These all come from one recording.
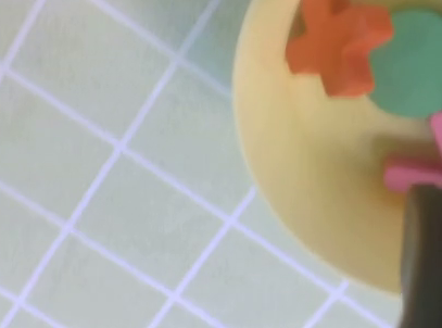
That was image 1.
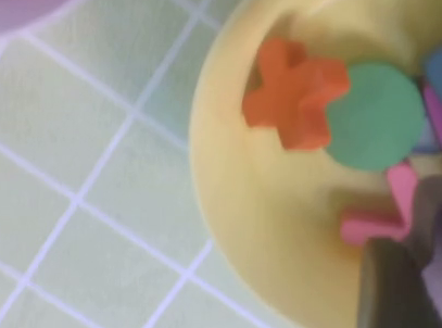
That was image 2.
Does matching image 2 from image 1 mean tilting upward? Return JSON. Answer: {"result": "yes"}
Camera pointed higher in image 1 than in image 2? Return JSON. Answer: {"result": "no"}
